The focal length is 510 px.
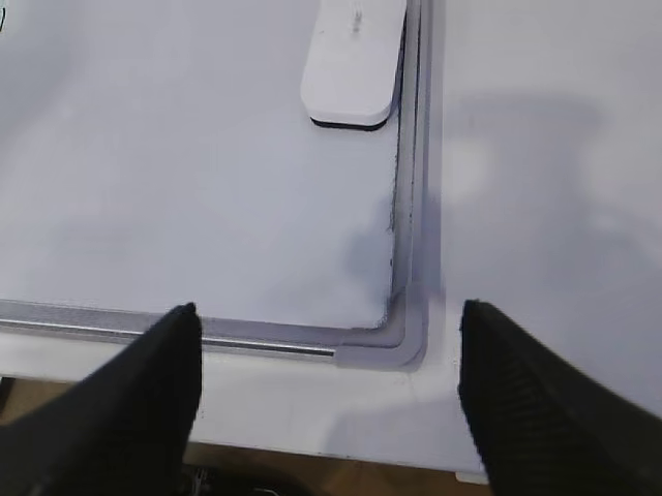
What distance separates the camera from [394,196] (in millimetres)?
322

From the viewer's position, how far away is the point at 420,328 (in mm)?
278

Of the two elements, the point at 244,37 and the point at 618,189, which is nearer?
the point at 618,189

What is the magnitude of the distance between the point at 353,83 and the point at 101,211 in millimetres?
186

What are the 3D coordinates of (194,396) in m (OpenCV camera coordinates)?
(-0.031, 0.038, 0.115)

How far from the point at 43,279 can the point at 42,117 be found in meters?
0.133

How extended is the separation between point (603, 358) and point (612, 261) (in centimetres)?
5.8

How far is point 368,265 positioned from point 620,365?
146 mm

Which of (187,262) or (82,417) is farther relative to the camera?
(187,262)

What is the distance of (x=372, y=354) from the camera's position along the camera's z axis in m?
0.273

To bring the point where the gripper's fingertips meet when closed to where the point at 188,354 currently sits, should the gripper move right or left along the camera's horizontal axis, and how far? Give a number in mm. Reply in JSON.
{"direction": "left", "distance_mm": 30}

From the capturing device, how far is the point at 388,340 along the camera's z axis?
277 millimetres

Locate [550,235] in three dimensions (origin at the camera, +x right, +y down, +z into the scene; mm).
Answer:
(133, 4, 312)

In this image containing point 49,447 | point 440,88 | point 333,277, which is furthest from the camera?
point 440,88

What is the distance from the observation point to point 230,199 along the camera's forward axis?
335mm

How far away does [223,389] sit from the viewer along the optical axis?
0.290 meters

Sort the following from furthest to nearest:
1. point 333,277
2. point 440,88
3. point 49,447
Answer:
point 440,88
point 333,277
point 49,447

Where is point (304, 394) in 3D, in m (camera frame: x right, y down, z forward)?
(-0.016, 0.093, 0.285)

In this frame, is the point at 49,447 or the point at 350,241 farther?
the point at 350,241

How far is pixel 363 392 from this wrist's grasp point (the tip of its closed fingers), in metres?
0.176

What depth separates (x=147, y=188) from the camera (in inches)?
13.55

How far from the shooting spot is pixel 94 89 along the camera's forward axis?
1.267ft

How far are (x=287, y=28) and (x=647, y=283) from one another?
0.303 m

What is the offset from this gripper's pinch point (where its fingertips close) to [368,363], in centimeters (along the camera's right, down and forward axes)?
(2.0, 4.7, 15.1)

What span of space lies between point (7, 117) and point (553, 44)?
1.336ft

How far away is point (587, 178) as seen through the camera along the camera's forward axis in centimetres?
32.6

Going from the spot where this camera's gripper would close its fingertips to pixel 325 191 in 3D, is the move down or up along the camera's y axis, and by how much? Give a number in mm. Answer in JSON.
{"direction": "up", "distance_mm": 50}
